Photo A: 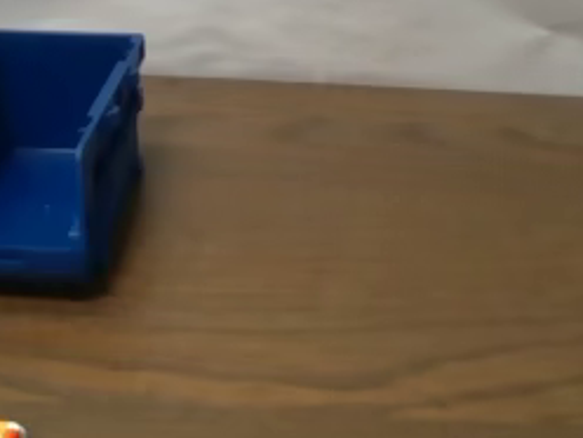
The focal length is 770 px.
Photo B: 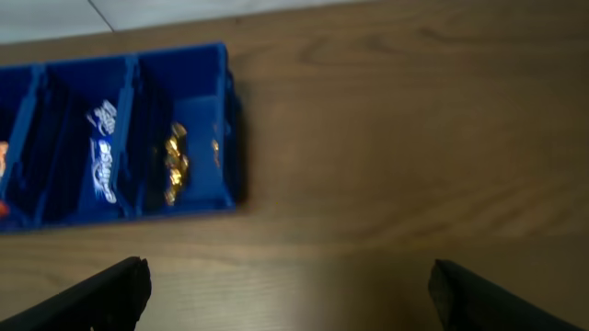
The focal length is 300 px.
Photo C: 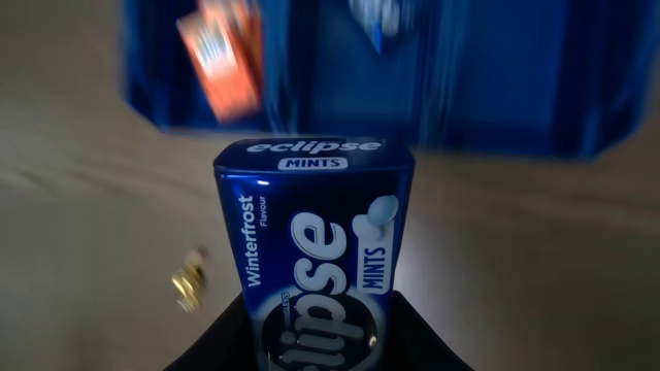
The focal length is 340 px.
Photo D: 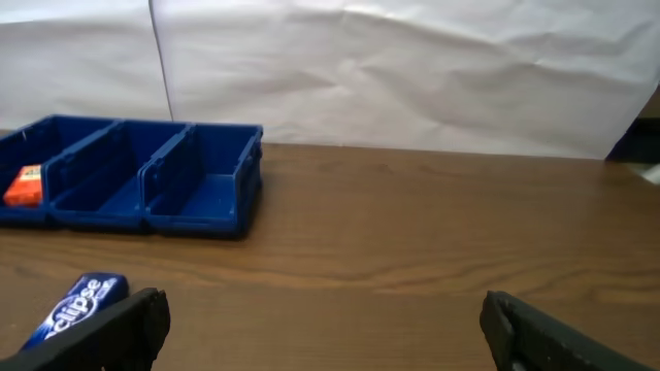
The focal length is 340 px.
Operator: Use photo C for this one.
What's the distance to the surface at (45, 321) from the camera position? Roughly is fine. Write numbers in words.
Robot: Thirty-three centimetres.
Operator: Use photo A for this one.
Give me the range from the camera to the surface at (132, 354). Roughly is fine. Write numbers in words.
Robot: Thirty-five centimetres.
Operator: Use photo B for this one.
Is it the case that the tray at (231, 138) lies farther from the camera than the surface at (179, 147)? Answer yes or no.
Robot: No.
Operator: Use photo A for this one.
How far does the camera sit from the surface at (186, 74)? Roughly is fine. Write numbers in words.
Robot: Sixty-one centimetres.
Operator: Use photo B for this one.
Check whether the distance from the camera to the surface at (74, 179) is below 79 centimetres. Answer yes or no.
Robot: Yes.
